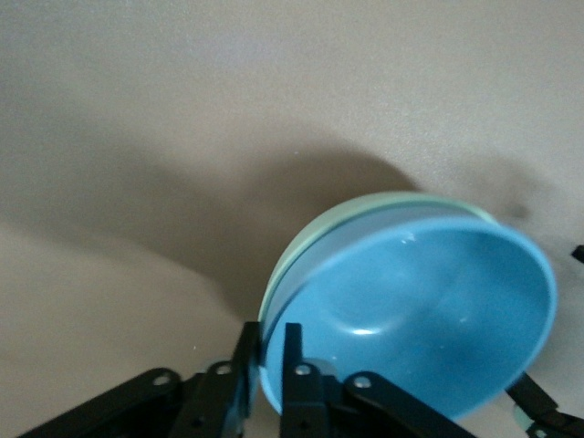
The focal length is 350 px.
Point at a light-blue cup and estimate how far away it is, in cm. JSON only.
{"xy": [408, 287], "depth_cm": 19.0}
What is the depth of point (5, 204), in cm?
18.9
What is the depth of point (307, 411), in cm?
9.0
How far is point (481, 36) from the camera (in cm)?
17.8
